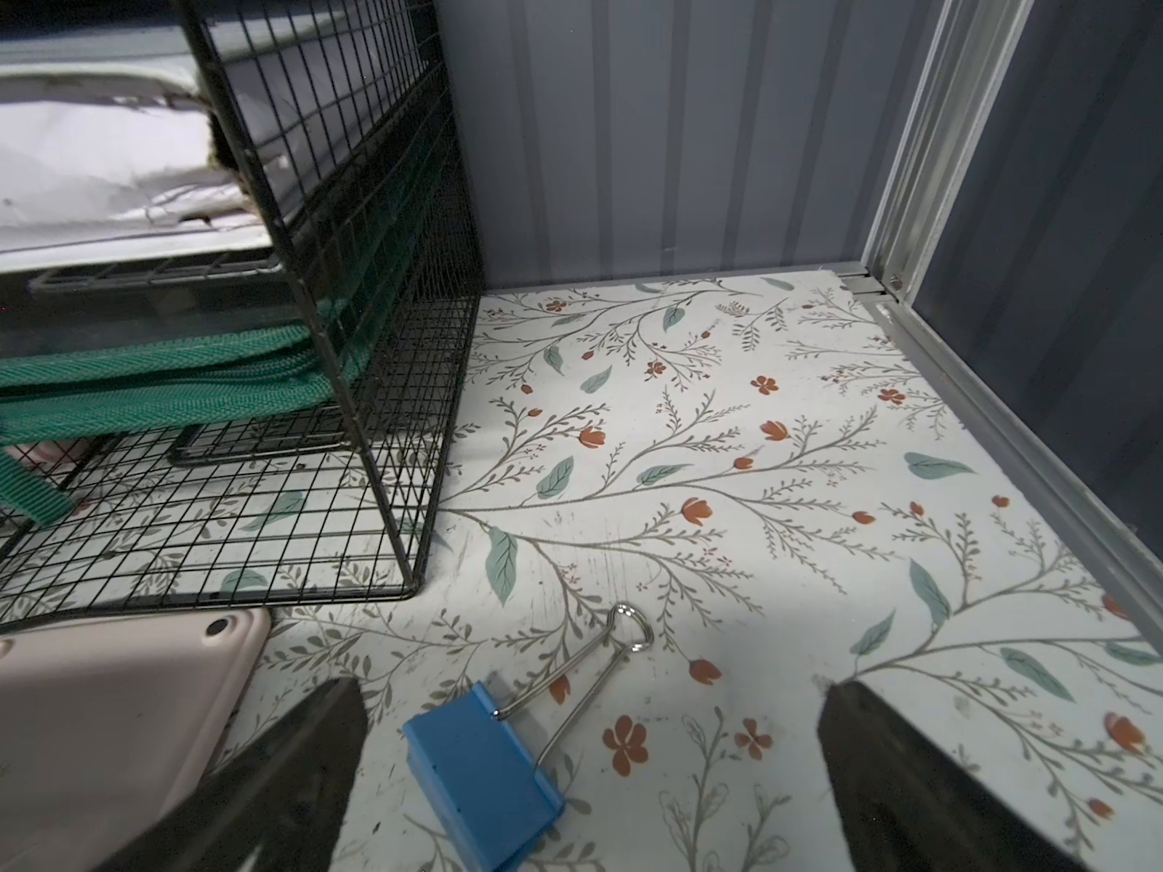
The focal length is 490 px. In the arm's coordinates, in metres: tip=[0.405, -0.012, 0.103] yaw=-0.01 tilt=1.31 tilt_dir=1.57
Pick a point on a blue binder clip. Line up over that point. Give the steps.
Blue binder clip: pixel (478, 770)
Going straight down, the gripper lands at: (610, 834)
Offset right in the image: about -0.042 m
Offset up in the image: about 0.013 m
Image right, in the arm's axes = (cos(yaw), sin(yaw)) = (cos(-0.01), sin(-0.01)) = (1.000, -0.010)
Image up, in the arm's axes = (-sin(yaw), cos(yaw)) = (0.010, 1.000)
Move = offset right * image right + offset up * image up = -0.042 * (1.000, -0.010) + 0.013 * (0.010, 1.000) = (-0.042, 0.013) m
New position = tip + move = (0.405, -0.012) + (-0.042, 0.013) = (0.363, 0.001) m
Distance to move = sqrt((-0.042)^2 + 0.013^2) = 0.044 m
Lined up before the move (within 0.02 m)? 0.044 >= 0.02, so no
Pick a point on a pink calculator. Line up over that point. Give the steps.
Pink calculator: pixel (70, 725)
Going straight down, the gripper lands at: (610, 834)
Offset right in the image: about -0.194 m
Offset up in the image: about 0.027 m
Image right, in the arm's axes = (cos(yaw), sin(yaw)) = (cos(-0.01), sin(-0.01)) = (1.000, -0.010)
Image up, in the arm's axes = (-sin(yaw), cos(yaw)) = (0.010, 1.000)
Move = offset right * image right + offset up * image up = -0.194 * (1.000, -0.010) + 0.027 * (0.010, 1.000) = (-0.194, 0.029) m
New position = tip + move = (0.405, -0.012) + (-0.194, 0.029) = (0.211, 0.017) m
Distance to move = sqrt((-0.194)^2 + 0.029^2) = 0.196 m
Lined up before the move (within 0.02 m)? 0.196 >= 0.02, so no
